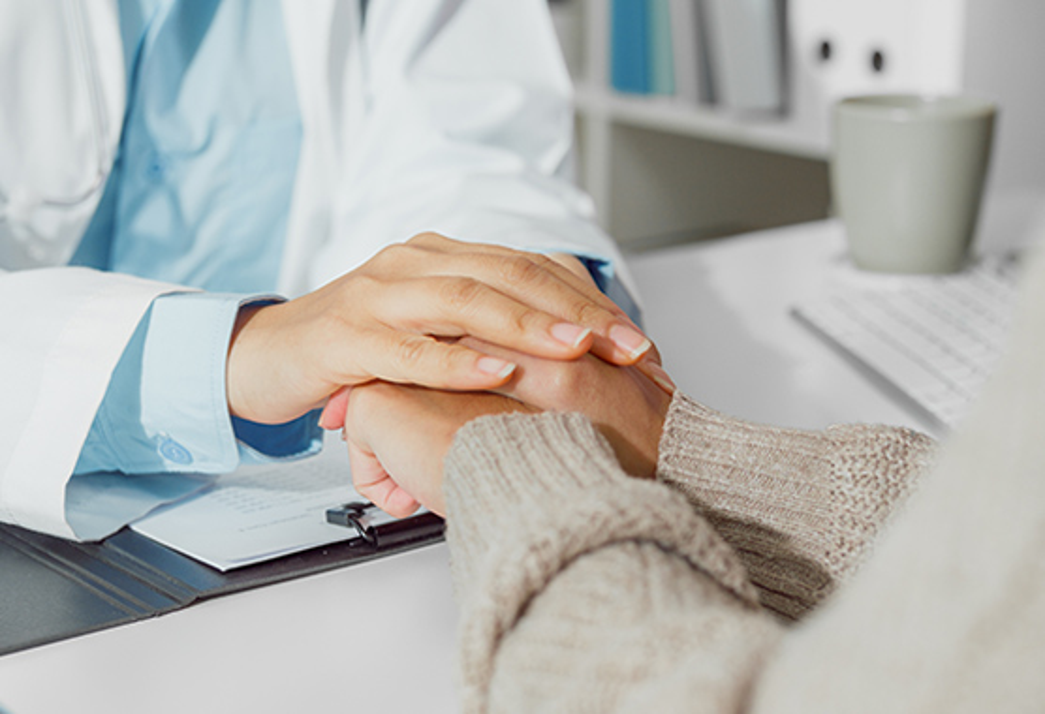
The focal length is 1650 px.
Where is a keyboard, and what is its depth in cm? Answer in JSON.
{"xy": [923, 331], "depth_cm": 95.2}
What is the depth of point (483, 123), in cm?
102.3
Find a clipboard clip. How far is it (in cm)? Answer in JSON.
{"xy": [382, 525], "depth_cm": 70.4}
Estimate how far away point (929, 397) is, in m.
0.841
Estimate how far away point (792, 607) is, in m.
0.641
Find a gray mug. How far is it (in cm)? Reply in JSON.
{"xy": [910, 179], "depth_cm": 104.5}
